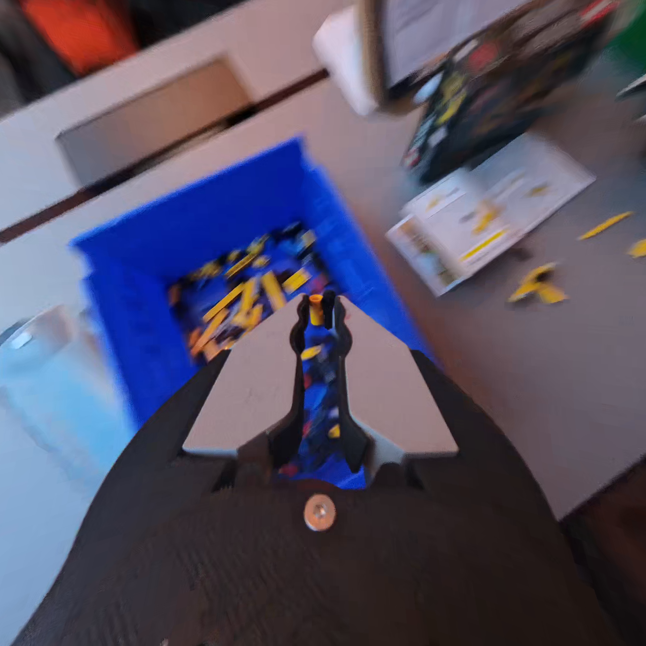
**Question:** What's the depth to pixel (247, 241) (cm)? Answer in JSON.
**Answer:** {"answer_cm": 31.9}

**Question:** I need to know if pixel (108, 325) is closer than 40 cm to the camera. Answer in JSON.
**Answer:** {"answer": true}

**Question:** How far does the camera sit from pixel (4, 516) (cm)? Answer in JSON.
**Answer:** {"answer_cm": 27.4}

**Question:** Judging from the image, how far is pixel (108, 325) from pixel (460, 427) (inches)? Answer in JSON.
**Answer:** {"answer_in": 9.8}

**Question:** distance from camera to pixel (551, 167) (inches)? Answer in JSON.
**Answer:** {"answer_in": 13.4}

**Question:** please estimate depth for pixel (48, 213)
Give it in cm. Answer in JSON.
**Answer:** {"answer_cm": 34.2}

